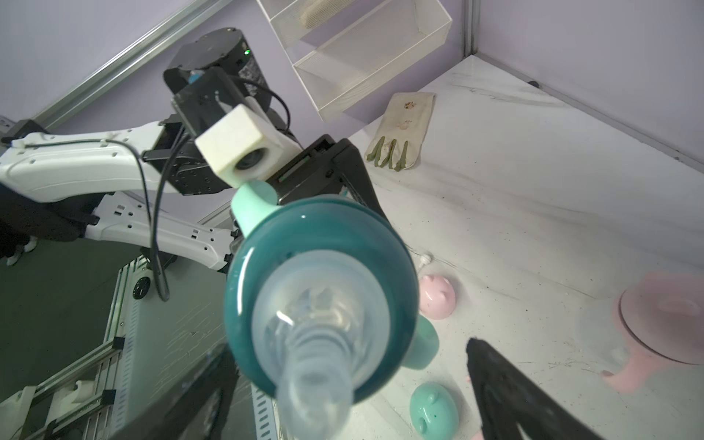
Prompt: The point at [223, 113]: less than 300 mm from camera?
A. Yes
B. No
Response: A. Yes

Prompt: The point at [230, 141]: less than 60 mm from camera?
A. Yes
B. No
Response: B. No

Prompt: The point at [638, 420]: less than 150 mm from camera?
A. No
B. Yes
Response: A. No

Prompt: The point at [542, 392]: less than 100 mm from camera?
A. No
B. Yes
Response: B. Yes

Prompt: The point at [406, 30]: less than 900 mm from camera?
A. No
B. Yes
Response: B. Yes

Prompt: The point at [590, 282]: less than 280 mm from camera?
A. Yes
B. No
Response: B. No

